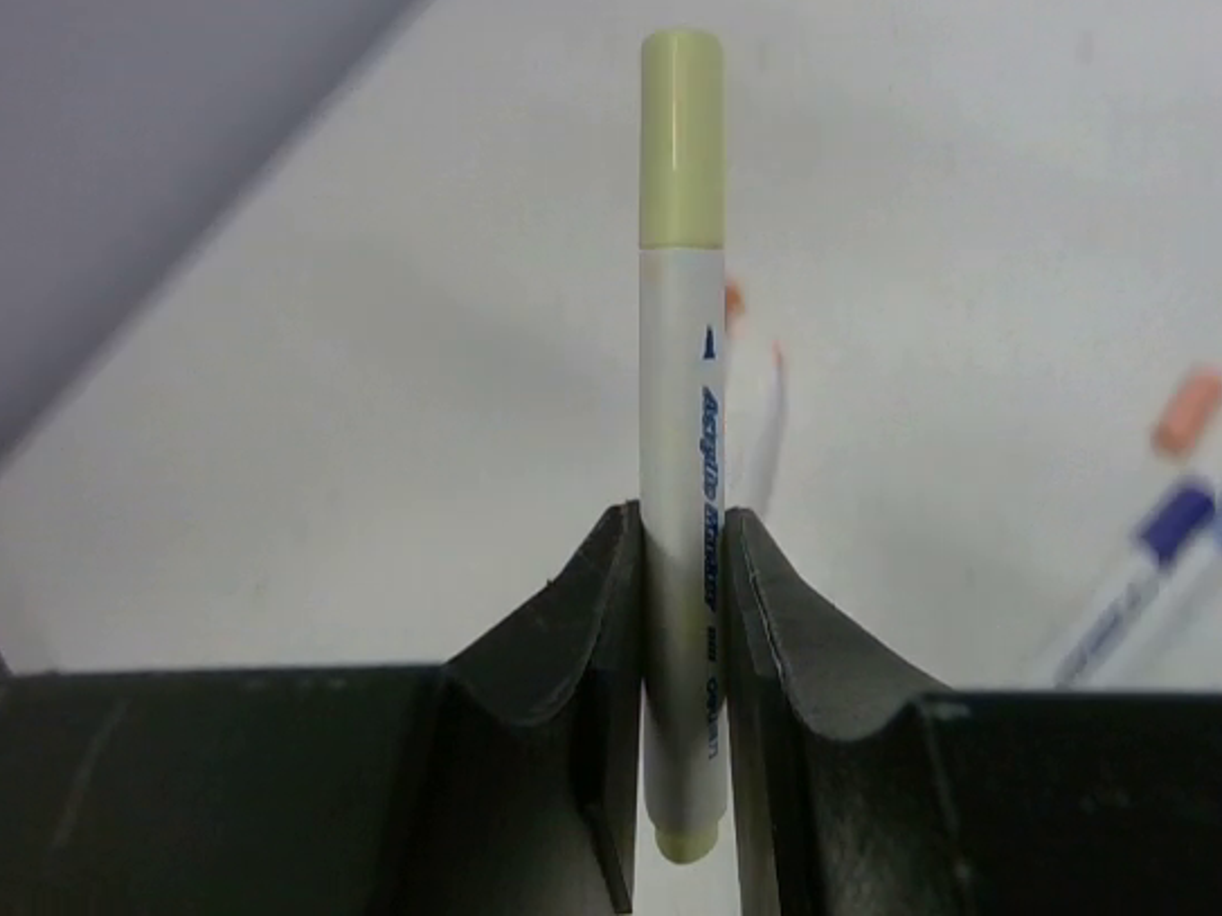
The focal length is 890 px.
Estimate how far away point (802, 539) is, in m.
0.34
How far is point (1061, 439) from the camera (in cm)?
32.2
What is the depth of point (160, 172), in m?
0.60
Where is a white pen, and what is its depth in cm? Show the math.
Pixel: (689, 430)
Endpoints: (684, 30), (684, 863)
Size in pixels = 863 − 30 = 833 px
Real size ≈ 11.7 cm
Depth = focal length × real size / size in pixels = 890 × 11.7 / 833 = 12.5 cm
